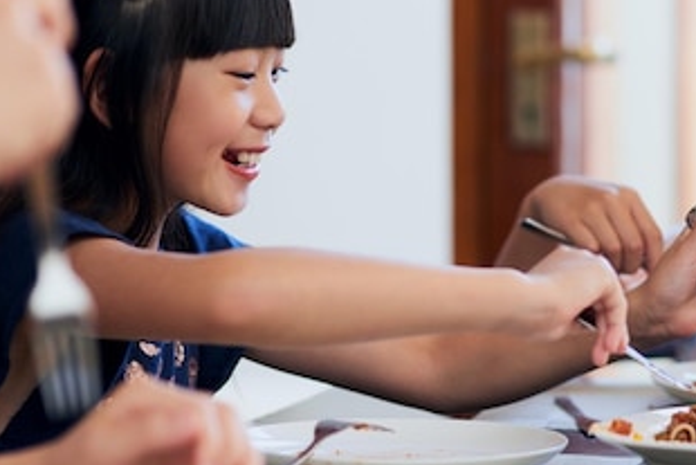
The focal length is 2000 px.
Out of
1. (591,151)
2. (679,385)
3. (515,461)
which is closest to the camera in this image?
(515,461)

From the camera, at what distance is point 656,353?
2415mm

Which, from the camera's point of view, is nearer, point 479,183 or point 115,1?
point 115,1

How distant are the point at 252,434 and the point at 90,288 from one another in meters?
0.18

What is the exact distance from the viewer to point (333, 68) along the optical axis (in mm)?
3471

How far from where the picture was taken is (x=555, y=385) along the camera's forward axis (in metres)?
1.83

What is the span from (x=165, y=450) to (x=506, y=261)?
1200mm

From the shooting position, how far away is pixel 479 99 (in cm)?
320

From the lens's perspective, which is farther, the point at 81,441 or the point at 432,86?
the point at 432,86

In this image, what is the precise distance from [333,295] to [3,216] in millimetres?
331

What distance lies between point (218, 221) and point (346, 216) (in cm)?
45

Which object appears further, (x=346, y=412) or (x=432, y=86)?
(x=432, y=86)

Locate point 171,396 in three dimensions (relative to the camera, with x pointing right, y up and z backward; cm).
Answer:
(-9, -8, -103)

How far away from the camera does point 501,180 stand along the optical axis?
3.19m

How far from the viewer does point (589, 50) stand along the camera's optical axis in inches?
123

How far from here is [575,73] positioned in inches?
124

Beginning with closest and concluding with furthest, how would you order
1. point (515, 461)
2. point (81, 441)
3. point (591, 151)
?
point (81, 441) < point (515, 461) < point (591, 151)

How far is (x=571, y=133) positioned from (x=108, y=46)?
5.05 ft

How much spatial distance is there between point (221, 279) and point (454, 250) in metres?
1.92

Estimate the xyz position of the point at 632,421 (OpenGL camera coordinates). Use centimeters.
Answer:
(21, -14, -144)

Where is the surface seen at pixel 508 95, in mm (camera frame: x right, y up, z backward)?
(255, 218, -3163)

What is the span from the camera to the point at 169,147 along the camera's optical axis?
1710 mm

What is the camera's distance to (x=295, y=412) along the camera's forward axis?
1.82m
